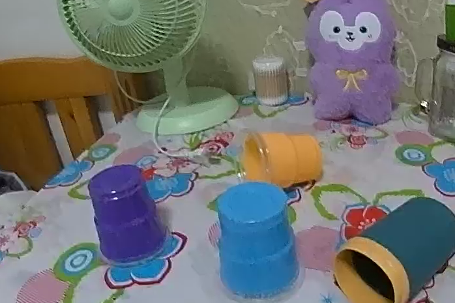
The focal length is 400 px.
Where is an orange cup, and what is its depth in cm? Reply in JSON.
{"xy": [281, 158], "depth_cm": 40.1}
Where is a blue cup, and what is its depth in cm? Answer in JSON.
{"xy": [257, 241], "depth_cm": 28.6}
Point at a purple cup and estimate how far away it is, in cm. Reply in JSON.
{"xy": [128, 215], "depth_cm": 35.5}
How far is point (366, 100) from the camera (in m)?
0.530
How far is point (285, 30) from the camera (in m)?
0.623
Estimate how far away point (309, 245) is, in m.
0.362
